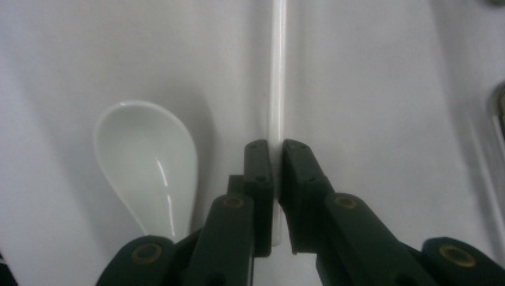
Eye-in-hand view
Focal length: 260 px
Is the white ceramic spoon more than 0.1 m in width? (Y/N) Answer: N
